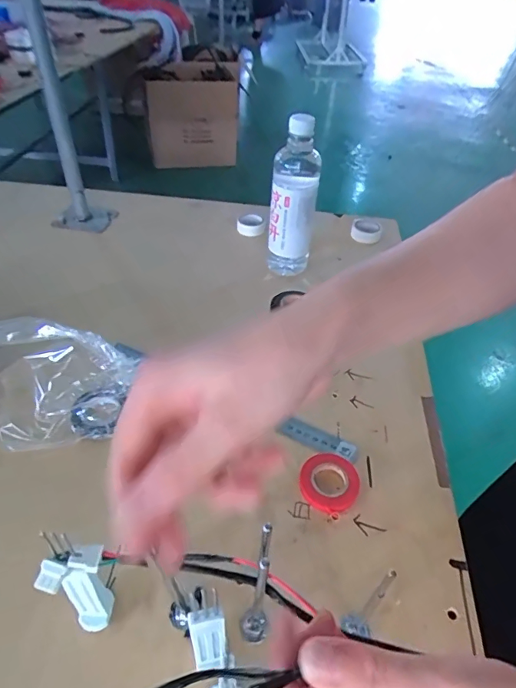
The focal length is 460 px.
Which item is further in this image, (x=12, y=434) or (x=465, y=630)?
(x=12, y=434)

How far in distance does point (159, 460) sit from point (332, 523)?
287 mm

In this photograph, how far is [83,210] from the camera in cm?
83.6

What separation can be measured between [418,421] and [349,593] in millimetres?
213

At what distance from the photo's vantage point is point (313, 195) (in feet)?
2.131

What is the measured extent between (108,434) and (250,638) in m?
0.232

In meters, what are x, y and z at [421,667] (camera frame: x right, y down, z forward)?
(0.066, 0.130, 0.185)

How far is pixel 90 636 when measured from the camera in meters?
0.357

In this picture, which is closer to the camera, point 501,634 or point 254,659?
point 254,659

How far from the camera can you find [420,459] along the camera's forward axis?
1.611 feet

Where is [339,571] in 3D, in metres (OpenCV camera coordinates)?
(0.071, 0.199, 0.402)

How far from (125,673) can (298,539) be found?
0.559ft

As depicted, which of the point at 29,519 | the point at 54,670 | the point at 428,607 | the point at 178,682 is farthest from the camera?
the point at 29,519

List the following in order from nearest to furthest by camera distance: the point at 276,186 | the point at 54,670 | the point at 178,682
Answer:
the point at 178,682
the point at 54,670
the point at 276,186

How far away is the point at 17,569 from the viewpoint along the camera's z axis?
0.392m

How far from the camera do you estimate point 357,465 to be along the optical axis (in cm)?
47.9

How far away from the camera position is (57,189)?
96.8cm

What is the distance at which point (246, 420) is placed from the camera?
204mm

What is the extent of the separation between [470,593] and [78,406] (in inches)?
16.02

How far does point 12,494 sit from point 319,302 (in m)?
0.392

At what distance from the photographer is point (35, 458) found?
0.469 meters

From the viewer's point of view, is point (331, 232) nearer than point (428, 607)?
No

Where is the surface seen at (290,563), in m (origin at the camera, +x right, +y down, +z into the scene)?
(0.029, 0.194, 0.405)
